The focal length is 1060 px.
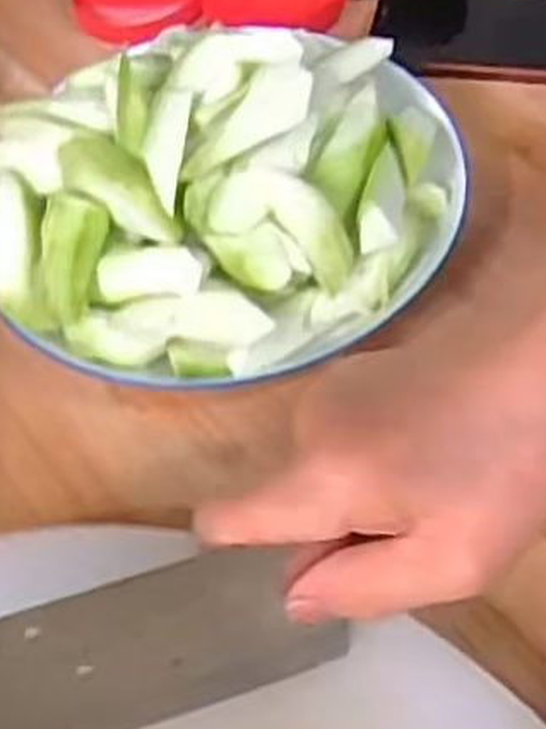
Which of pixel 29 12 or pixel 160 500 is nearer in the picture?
pixel 160 500

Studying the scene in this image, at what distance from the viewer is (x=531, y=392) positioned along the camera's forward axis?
0.308 metres

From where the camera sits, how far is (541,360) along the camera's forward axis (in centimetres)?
31.1

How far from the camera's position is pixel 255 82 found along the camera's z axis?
46.9 cm

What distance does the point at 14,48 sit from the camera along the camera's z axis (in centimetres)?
66.2

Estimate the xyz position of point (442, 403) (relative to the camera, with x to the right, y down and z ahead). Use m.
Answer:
(0.048, 0.011, 0.308)

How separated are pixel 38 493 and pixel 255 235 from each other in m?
0.149

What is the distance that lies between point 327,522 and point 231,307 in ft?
0.538

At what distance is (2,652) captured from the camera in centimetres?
30.9

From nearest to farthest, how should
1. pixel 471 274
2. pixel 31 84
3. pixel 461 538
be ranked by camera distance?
pixel 461 538 < pixel 471 274 < pixel 31 84

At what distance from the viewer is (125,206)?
46.8cm

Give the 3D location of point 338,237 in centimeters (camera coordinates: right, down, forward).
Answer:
(2.9, -5.6, 46.5)

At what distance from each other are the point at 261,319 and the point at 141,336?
0.055 metres

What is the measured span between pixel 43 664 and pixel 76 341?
0.597 ft

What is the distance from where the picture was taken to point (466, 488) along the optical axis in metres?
0.302

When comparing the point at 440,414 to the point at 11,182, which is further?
the point at 11,182

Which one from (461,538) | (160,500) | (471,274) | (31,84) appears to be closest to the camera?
(461,538)

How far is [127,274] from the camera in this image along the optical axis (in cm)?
46.7

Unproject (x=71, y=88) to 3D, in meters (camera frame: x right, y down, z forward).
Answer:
(-0.101, -0.137, 0.514)

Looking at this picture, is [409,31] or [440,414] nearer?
[440,414]

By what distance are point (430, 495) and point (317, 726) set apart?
4.64 inches

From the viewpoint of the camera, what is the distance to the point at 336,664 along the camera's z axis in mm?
380

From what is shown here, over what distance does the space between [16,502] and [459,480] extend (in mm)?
239
